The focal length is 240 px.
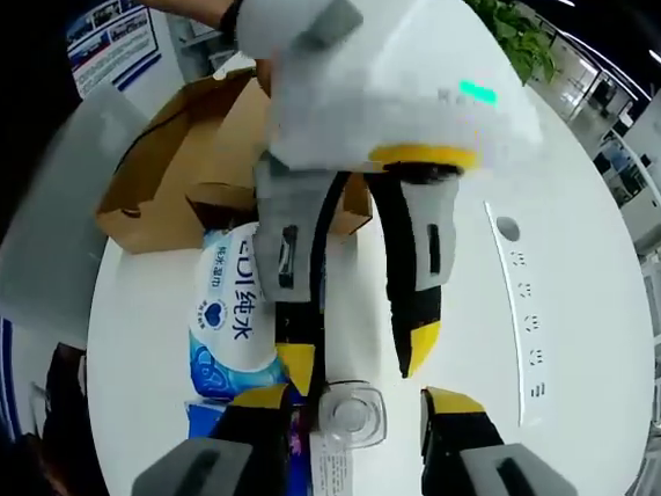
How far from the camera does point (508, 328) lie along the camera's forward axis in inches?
8.06

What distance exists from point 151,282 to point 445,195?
309 millimetres

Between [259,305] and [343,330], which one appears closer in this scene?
[259,305]

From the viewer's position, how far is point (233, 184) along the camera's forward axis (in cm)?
16.9

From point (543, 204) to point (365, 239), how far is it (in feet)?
1.063

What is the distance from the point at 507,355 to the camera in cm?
19.2

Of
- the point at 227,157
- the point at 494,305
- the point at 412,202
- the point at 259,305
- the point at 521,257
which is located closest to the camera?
the point at 412,202

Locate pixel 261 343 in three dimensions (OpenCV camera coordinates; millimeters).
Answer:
(-46, 60, 144)

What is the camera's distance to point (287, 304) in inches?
4.31

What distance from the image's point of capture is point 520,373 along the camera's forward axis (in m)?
0.180

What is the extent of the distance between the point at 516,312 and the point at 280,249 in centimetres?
26.6

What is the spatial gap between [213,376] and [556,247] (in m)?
0.449

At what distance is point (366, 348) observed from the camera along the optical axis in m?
0.205

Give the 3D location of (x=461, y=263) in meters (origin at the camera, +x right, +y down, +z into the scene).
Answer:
(0.143, 0.015, 0.241)

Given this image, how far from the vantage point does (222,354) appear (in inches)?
5.54

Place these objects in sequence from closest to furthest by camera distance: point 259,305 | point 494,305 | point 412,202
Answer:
point 412,202 → point 259,305 → point 494,305

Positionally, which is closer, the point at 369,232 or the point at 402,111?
the point at 402,111

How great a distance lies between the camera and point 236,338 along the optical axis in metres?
0.145

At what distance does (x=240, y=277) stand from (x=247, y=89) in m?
0.254

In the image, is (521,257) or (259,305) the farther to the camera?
(521,257)

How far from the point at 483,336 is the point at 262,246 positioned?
22.9 centimetres

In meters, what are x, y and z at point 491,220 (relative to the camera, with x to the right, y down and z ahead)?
(0.207, -0.041, 0.268)

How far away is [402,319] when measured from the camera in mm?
122
